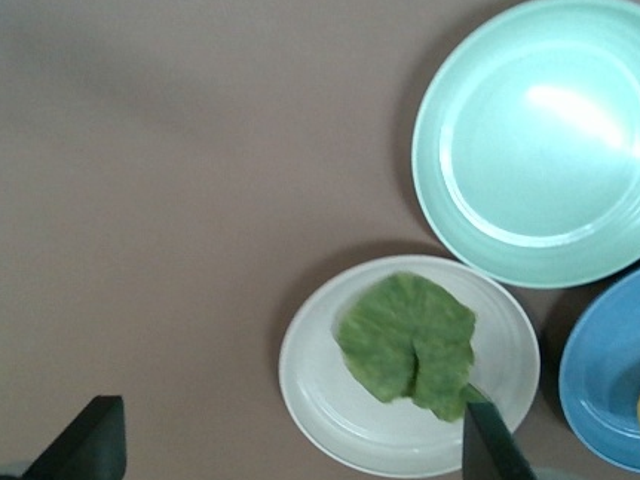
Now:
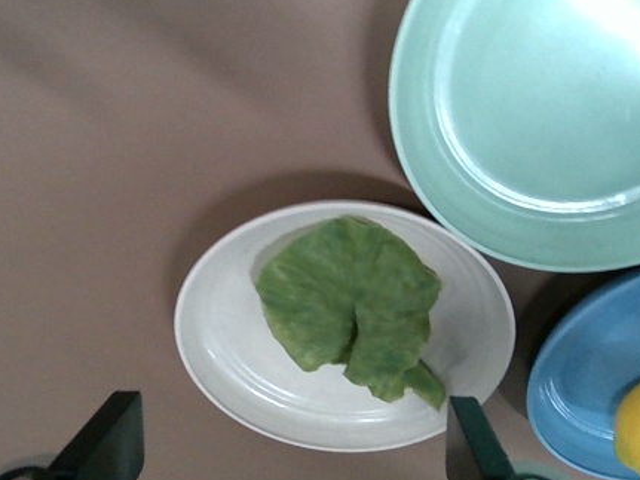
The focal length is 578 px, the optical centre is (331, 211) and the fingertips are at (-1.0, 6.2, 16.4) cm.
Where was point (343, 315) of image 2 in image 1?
[405, 351]
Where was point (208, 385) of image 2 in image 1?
[313, 434]
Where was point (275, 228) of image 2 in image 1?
[345, 288]
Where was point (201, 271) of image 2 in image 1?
[297, 330]
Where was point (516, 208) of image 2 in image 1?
[516, 247]
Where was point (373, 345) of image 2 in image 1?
[431, 370]
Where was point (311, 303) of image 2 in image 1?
[379, 347]
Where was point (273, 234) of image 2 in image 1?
[345, 293]
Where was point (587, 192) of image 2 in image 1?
[564, 227]
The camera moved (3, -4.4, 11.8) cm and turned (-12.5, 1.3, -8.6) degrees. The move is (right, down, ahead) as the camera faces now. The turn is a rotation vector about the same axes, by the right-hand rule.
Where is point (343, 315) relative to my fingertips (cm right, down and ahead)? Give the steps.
In image 1: (405, 351)
Lens distortion: small
Corrected for the turn = (405, 351) rotated by (12.5, -1.3, 8.6) degrees = (378, 231)
Shift in y = 231 - 315 = -84 px
Pixels from centre = 231 - 211 = 20 px
Depth = (focal length * move down - pixels from centre * move ahead) / shift = (578 * (-4.4) - 20 * 11.8) / (-84) = (-2543.2 - 236) / (-84) = -2779.2 / (-84) = 33.1 cm
Right of the camera = (x - centre x) * depth / focal length = (343 - 331) * 33.1 / 578 = 0.7 cm
Down from the camera = (y - centre y) * depth / focal length = (315 - 211) * 33.1 / 578 = 6.0 cm
From the fingertips = (right, down, depth) - fingertips = (0.7, 6.0, 33.1) - (-1.0, 6.2, 16.4) = (1.7, -0.2, 16.7) cm
Would closing now pinch that exact spot? no
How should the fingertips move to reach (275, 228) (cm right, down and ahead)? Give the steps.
In image 1: (345, 288)
Lens distortion: small
Corrected for the turn = (345, 288) rotated by (12.5, -1.3, 8.6) degrees = (330, 162)
Shift in y = 162 - 228 = -66 px
Pixels from centre = 162 - 211 = -49 px
Depth = (focal length * move down - pixels from centre * move ahead) / shift = (578 * (-4.4) - (-49) * 11.8) / (-66) = (-2543.2 - (-578.2)) / (-66) = -1965 / (-66) = 29.8 cm
Right of the camera = (x - centre x) * depth / focal length = (275 - 331) * 29.8 / 578 = -2.9 cm
Down from the camera = (y - centre y) * depth / focal length = (228 - 211) * 29.8 / 578 = 0.9 cm
From the fingertips = (right, down, depth) - fingertips = (-2.9, 0.9, 29.8) - (-1.0, 6.2, 16.4) = (-1.9, -5.3, 13.4) cm
Would closing now pinch that exact spot? no
